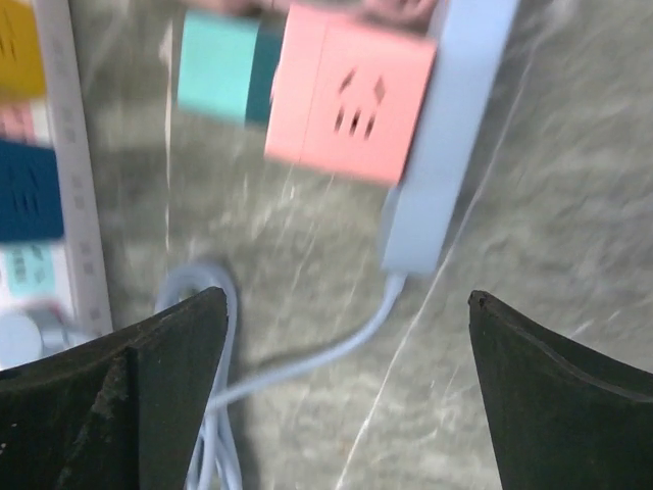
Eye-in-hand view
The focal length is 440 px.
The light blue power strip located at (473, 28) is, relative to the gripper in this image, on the right.
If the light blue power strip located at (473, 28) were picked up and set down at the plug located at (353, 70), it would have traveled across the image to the left.
